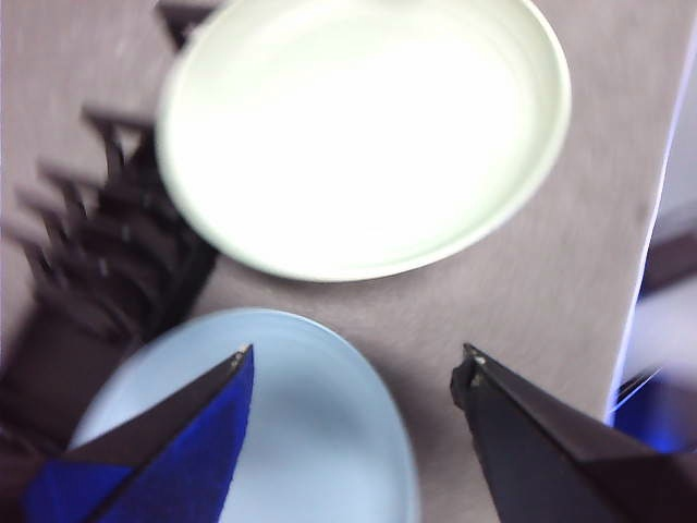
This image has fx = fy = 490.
The correct sideways move for the gripper to line up with the blue plate at (283, 435) is to the left.
Gripper direction (vertical, image) to get away from the green plate at (361, 131): down.
Vertical direction of the blue plate at (283, 435) from the green plate at (361, 131) in the frame: down
